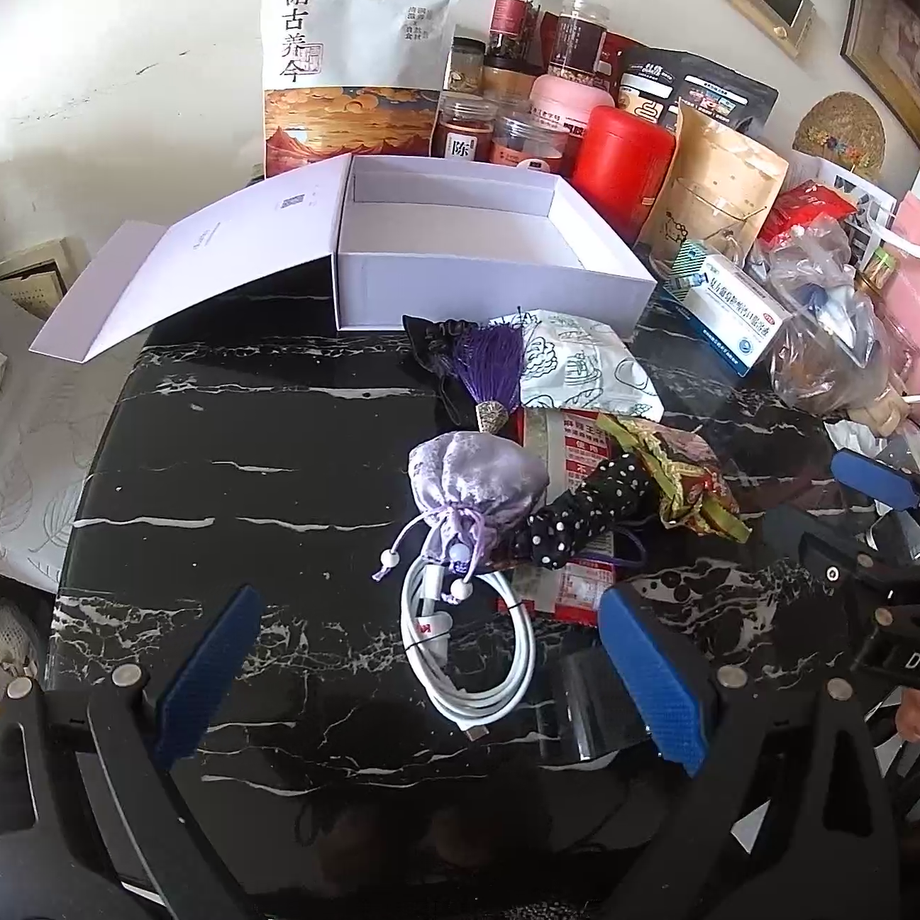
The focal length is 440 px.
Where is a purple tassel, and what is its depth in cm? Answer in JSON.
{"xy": [490, 355], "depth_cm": 24.3}
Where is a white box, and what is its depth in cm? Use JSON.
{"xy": [438, 239], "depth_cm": 36.9}
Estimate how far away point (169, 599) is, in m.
0.170
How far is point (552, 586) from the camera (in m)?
0.188
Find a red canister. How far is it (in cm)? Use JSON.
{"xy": [623, 152], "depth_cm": 34.8}
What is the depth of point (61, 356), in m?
0.250
